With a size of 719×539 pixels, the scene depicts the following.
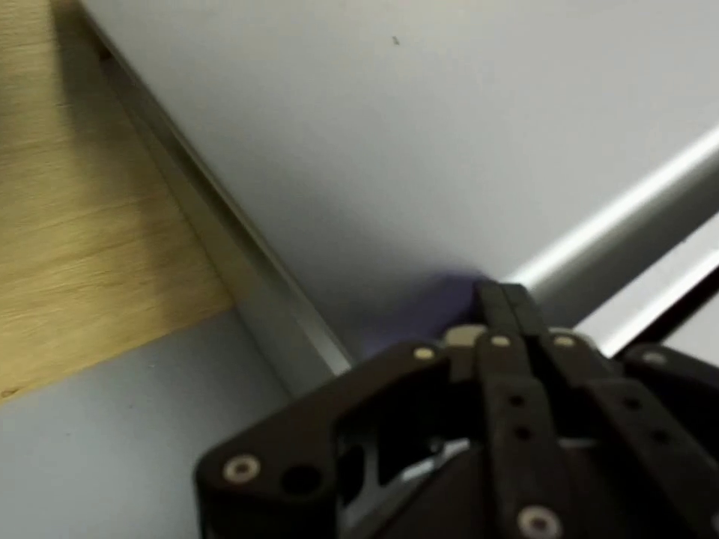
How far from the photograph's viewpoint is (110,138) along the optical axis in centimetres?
41.8

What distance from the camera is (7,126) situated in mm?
375

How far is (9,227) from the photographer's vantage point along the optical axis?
0.422 metres

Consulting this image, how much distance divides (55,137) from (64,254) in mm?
108

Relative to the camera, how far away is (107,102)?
0.400m

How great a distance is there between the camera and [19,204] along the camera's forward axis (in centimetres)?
41.4

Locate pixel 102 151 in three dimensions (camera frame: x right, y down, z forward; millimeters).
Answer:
(-191, -88, 422)

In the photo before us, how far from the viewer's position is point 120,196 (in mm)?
457

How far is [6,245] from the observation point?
430mm

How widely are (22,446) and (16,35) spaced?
0.370 metres

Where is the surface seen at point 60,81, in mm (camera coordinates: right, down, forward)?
(-196, -123, 373)

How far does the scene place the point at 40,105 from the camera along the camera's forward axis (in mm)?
376

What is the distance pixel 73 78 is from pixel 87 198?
98 mm

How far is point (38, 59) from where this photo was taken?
14.10 inches

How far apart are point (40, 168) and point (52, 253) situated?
0.269ft

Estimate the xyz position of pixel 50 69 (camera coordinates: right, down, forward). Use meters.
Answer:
(-0.197, -0.128, 0.364)
